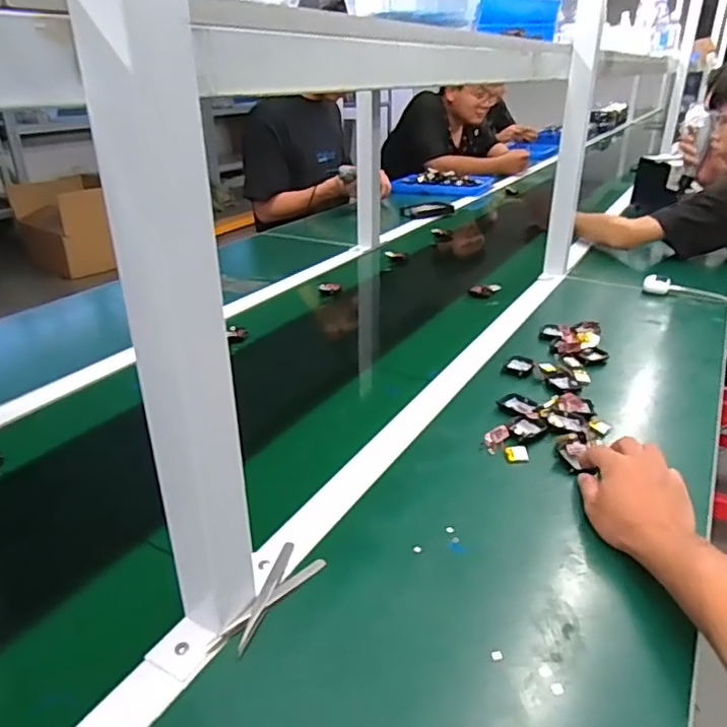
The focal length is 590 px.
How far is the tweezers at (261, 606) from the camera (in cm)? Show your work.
Opposite edges: (292, 543), (237, 650)
Physical span across the line of sight ≈ 9.5 cm
Span in the image = sqrt((292 - 237)^2 + (650 - 543)^2) = 120 px
Distance = focal length * physical span / span in the image = 590 * 9.5 / 120 = 46.7 cm
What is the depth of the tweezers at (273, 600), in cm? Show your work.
Opposite edges: (208, 647), (324, 559)
Physical span across the line of sight ≈ 11.3 cm
Span in the image = sqrt((324 - 208)^2 + (647 - 559)^2) = 146 px
Distance = focal length * physical span / span in the image = 590 * 11.3 / 146 = 45.7 cm
